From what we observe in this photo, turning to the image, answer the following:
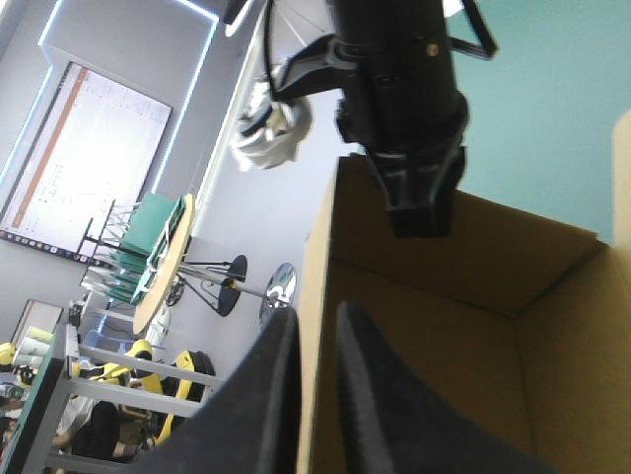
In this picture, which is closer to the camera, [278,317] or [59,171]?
[278,317]

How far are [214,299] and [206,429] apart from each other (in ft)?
13.523

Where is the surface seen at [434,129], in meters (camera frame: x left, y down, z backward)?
(-0.075, -0.051, -0.298)

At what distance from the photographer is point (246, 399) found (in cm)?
7.8

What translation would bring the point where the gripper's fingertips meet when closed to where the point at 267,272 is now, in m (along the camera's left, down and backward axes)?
(0.281, 0.348, -2.984)

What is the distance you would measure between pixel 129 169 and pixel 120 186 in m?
0.224

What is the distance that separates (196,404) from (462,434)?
2.136m

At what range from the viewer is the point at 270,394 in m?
0.079

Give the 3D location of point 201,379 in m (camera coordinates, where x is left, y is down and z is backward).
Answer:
(0.662, 1.008, -2.957)

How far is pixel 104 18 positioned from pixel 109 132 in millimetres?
1314

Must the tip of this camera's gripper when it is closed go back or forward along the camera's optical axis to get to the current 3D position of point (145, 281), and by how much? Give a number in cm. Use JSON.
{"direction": "forward", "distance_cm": 273.5}

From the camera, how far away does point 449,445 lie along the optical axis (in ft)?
0.206

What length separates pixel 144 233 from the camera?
345.7 cm

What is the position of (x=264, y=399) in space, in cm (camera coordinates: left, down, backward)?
(0.7, 2.9, -7.7)

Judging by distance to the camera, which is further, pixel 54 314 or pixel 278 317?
pixel 54 314

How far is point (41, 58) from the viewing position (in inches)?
211.61

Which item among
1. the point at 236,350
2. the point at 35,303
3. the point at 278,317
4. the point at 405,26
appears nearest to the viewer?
the point at 278,317

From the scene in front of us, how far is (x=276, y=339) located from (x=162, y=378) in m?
3.640

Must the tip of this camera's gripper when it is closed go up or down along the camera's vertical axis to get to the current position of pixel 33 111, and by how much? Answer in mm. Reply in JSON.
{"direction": "up", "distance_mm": 1125}

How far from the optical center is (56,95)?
5.425 meters

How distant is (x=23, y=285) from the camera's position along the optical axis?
5150mm

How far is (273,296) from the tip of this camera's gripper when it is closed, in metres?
2.929

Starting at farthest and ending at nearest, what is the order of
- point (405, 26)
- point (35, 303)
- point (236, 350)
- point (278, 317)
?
point (35, 303) → point (236, 350) → point (405, 26) → point (278, 317)

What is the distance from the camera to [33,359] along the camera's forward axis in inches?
100.85

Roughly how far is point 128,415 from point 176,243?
165.5 centimetres

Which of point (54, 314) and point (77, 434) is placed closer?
point (77, 434)

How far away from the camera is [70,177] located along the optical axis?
5452 mm
